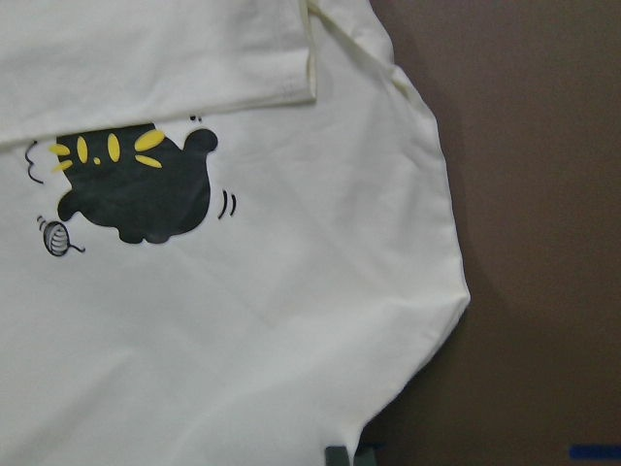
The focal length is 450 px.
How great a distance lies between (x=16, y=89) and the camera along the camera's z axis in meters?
0.359

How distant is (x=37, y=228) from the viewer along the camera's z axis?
375mm

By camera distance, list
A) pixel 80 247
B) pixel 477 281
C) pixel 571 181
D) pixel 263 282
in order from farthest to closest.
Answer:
pixel 80 247, pixel 263 282, pixel 477 281, pixel 571 181

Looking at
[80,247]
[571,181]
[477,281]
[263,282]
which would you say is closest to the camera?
[571,181]

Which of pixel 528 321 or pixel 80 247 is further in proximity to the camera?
pixel 80 247

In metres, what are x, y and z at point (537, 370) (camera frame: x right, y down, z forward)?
(0.140, 0.087, 0.279)

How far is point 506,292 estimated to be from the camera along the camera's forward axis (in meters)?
0.278

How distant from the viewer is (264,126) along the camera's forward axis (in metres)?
0.307

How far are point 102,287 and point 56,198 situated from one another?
8.2 cm

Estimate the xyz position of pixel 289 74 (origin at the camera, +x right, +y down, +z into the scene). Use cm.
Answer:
(-1.5, -10.4, 29.6)

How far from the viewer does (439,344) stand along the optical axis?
0.280 meters

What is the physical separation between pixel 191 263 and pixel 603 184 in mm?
274

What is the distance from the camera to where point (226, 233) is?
32.5 centimetres

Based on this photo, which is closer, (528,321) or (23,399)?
(528,321)

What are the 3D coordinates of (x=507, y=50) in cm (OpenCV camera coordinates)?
(11.3, -10.4, 25.8)

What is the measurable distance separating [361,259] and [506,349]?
10.6 cm

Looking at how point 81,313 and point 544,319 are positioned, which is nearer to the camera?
point 544,319

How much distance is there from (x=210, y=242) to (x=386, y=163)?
0.140 metres

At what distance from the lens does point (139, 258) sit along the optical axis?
35.0 centimetres

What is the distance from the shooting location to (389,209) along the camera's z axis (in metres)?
0.290

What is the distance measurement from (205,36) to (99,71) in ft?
0.298

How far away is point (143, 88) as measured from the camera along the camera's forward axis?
327mm

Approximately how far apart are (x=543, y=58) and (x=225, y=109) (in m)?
0.201
